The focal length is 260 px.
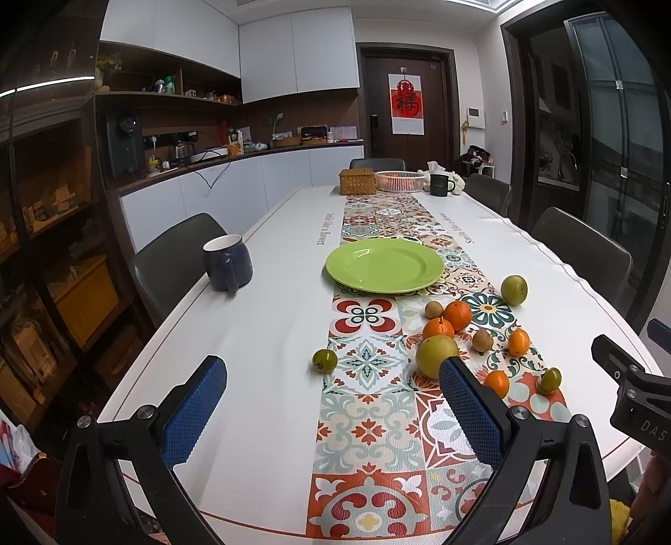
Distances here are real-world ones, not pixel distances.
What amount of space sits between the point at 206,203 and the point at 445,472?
1.486m

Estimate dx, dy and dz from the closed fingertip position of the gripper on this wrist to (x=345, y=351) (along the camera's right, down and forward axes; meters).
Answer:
(0.016, 0.047, 0.180)

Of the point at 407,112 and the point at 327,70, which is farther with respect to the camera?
the point at 407,112

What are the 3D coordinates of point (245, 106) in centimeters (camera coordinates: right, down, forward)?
(-80.7, -166.5, 188.5)

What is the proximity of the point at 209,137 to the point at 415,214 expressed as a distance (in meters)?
1.992

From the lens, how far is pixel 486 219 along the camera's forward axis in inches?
29.29

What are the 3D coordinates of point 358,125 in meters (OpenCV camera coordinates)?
(0.238, -1.480, 2.048)

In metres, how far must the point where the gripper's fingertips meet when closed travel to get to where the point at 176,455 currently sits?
0.090

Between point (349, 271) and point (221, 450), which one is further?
point (349, 271)

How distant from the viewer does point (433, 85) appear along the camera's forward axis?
187.8 centimetres

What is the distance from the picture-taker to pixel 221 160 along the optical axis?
53.18 inches

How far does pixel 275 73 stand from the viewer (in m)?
1.592

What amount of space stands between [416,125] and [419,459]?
2743 mm

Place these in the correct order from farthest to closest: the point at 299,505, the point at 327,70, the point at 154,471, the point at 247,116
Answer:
the point at 247,116
the point at 327,70
the point at 299,505
the point at 154,471

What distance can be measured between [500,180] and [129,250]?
263.9cm

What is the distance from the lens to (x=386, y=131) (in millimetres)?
2210

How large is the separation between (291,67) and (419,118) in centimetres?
133.7

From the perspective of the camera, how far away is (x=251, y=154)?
1789 millimetres

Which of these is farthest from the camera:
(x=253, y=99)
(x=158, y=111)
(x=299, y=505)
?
(x=253, y=99)

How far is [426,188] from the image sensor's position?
3.696ft

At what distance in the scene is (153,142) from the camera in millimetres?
1136

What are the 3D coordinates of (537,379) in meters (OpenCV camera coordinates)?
(0.247, 0.114, 0.223)

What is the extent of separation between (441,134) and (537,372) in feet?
8.770

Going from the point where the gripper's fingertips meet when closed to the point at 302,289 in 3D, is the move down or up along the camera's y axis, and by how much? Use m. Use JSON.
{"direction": "up", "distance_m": 0.028}

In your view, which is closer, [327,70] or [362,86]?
[327,70]

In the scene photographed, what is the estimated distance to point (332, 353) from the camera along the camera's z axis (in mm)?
284

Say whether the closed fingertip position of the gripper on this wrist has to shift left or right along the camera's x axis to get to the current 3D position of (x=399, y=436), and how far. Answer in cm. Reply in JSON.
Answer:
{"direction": "right", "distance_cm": 6.2}
